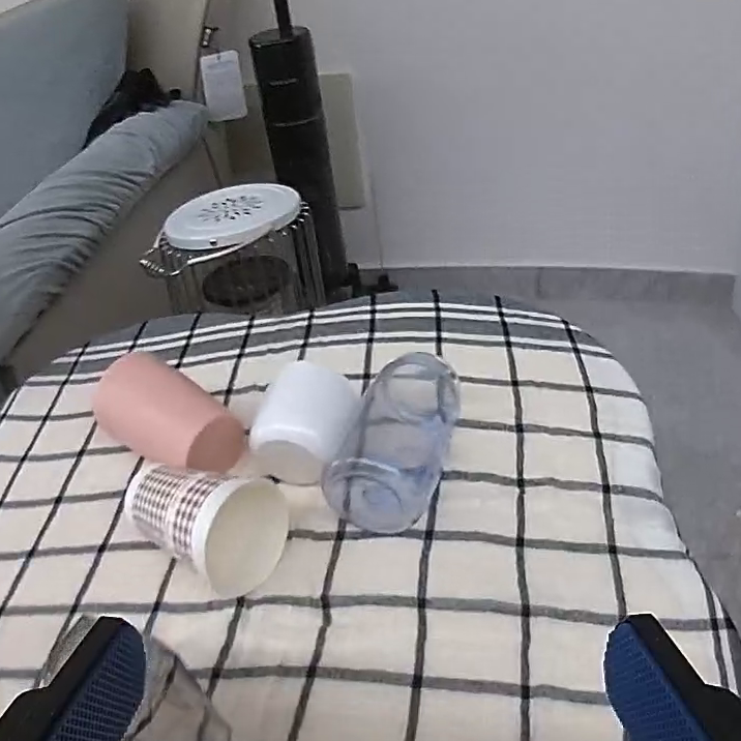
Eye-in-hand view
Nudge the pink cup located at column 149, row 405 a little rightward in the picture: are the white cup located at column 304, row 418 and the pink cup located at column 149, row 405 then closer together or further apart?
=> closer together
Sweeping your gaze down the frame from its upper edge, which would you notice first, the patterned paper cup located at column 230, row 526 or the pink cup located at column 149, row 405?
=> the pink cup
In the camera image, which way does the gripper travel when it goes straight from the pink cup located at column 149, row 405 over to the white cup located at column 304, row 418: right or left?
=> right
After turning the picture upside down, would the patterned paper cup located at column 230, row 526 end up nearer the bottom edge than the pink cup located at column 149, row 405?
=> no
